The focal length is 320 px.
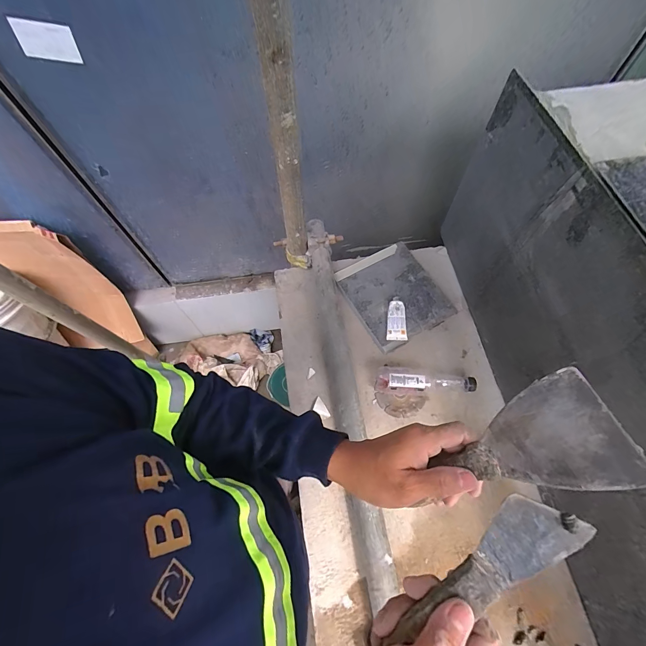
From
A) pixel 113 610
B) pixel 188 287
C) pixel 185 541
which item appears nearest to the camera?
pixel 113 610

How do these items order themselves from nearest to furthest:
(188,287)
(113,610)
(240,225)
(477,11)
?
(113,610) < (477,11) < (240,225) < (188,287)

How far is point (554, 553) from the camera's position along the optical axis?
0.715ft

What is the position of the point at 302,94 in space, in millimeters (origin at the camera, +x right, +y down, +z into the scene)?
(-45, -500, 698)

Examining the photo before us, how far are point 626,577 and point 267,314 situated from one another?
127.9 cm

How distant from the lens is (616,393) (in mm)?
412

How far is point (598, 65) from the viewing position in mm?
756

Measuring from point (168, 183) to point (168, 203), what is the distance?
0.207ft

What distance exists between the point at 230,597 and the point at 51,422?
0.544ft

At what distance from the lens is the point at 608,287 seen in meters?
0.410

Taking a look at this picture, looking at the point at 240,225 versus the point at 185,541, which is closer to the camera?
the point at 185,541

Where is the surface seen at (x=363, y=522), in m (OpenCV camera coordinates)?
(0.069, 0.339, 0.542)

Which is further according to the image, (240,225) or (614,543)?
(240,225)

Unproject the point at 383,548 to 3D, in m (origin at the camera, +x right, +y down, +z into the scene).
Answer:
(0.099, 0.368, 0.521)

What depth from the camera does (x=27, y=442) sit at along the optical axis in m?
0.169

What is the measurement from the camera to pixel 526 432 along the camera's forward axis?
0.257 meters

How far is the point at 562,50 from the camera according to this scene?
71.9 cm

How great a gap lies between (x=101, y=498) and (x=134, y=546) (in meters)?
0.033

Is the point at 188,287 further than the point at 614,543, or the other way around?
the point at 188,287

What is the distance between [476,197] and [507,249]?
0.138 meters

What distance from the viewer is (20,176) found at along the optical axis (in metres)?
0.801

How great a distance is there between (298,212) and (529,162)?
41.7 cm

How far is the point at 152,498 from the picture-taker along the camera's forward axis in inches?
8.15
